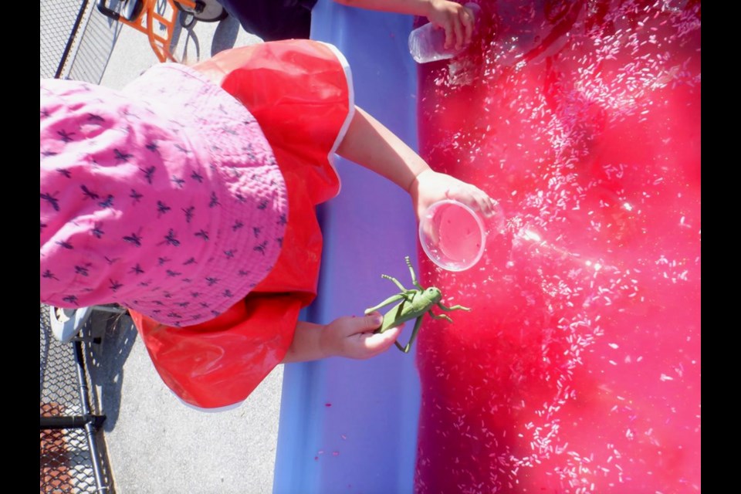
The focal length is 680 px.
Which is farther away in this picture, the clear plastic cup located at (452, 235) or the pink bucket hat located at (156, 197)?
The clear plastic cup

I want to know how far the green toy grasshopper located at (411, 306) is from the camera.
72.5 cm

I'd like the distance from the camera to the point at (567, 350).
75.5 cm

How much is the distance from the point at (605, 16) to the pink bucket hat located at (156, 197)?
54.3 cm

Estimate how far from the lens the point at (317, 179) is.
79.3 cm

